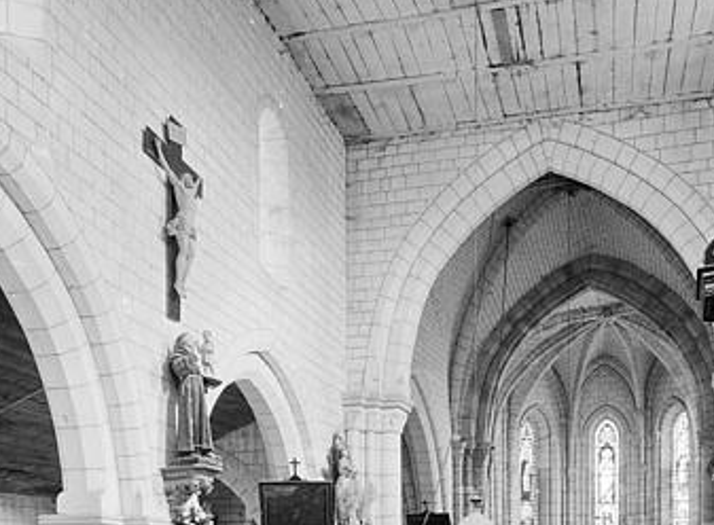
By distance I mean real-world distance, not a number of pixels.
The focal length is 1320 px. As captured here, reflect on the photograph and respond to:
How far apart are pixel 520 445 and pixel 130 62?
79.7 feet

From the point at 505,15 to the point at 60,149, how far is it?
249 inches

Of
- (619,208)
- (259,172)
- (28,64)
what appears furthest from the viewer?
(619,208)

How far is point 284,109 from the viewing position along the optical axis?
14478 millimetres

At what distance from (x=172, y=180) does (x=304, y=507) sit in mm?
4765

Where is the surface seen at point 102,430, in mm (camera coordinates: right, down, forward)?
(-1847, 1224, 9560)

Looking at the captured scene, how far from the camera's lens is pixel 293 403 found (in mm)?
14402

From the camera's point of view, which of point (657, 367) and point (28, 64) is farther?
point (657, 367)

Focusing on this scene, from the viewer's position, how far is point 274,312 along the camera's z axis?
13680 mm

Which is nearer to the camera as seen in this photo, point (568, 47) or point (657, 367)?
point (568, 47)

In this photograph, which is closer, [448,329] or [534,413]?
[448,329]

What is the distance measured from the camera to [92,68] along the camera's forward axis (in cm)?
957

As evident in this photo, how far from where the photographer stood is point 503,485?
30503mm

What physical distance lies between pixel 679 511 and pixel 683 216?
1995 cm

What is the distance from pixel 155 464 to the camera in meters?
10.1

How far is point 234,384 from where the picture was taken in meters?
13.9

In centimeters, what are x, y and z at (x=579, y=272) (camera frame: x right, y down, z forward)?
(393, 17, 2320)

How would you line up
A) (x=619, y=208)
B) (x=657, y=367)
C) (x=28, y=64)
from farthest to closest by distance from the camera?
(x=657, y=367) → (x=619, y=208) → (x=28, y=64)

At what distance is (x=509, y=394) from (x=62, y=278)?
21.6 metres

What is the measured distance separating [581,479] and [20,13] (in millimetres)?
27615

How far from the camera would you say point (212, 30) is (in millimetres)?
12377

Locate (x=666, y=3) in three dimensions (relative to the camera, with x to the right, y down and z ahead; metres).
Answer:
(3.17, -2.66, 13.51)

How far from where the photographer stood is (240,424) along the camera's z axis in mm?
18750
